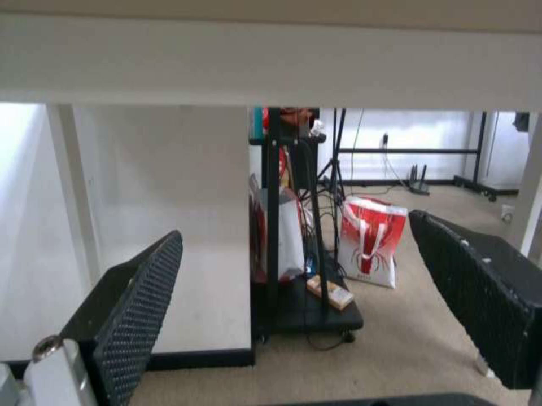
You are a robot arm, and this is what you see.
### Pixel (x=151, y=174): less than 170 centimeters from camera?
Yes

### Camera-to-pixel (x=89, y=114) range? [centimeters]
70.4 centimeters

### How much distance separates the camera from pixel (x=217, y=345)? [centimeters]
90.1 centimeters

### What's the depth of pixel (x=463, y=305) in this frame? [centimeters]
8.7 centimeters

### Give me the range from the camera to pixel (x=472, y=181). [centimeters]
279.8 centimeters

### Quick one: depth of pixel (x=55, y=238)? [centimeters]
77.6 centimeters

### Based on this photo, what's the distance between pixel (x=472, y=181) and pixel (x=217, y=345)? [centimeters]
299.0 centimeters

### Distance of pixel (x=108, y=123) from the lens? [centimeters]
71.6 centimeters

